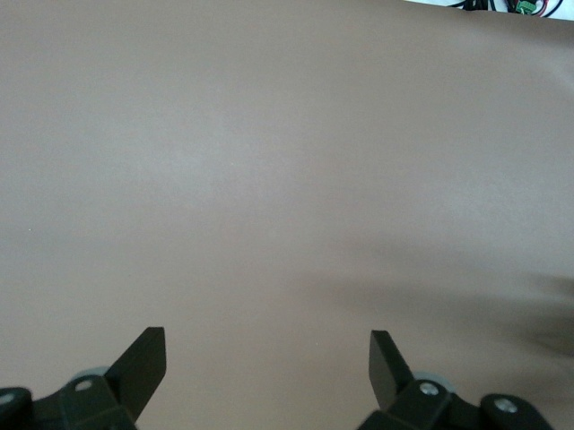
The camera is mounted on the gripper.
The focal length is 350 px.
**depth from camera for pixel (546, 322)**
59.1 cm

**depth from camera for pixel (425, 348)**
59.9 cm

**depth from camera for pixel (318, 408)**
61.0 cm

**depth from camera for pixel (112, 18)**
59.1 cm

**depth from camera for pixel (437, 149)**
58.5 cm

